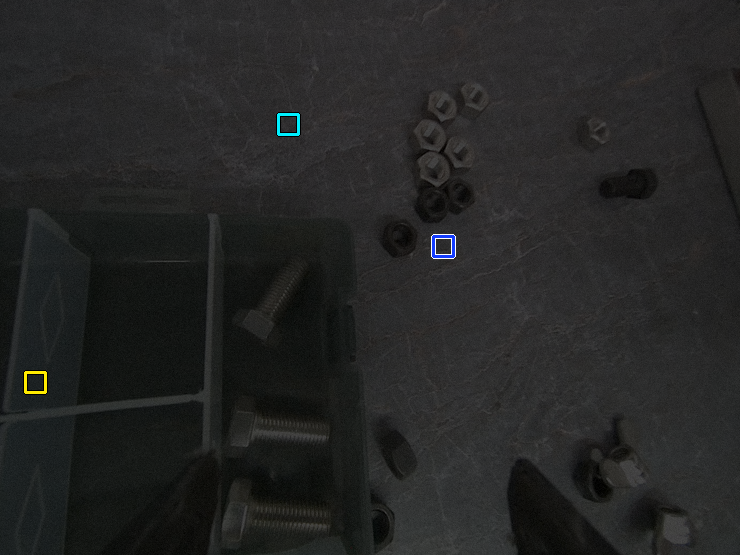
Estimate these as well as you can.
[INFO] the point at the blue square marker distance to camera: 26 cm
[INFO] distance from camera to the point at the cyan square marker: 24 cm
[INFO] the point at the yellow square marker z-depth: 14 cm
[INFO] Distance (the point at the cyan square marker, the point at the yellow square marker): 19 cm
